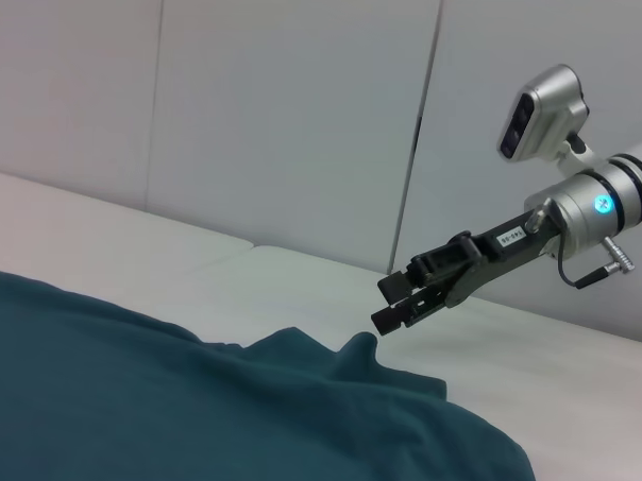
What distance is the spot at pixel <500, 465> from the camera at?
A. 0.413 meters
B. 0.708 meters
C. 2.085 meters
D. 1.215 meters
A. 0.413 meters
What distance is the spot at pixel <311, 3> from the camera at?
A. 0.830 meters
B. 1.650 meters
A. 0.830 meters
What distance is the spot at pixel <567, 117> from the camera at?
A. 0.995 meters
B. 0.565 meters
B. 0.565 meters
What distance is the spot at pixel <119, 196> from the camera at?
A. 0.252 meters
B. 0.127 meters
C. 0.499 meters
D. 0.991 meters
D. 0.991 meters
What distance is the spot at pixel <9, 447> from the camera at?
A. 0.541 meters
B. 0.369 meters
C. 0.793 meters
D. 0.251 meters
B. 0.369 meters
What distance is the spot at pixel <443, 24> from the camera at?
A. 1.721 meters
B. 3.785 meters
C. 8.327 meters
D. 0.782 meters
D. 0.782 meters
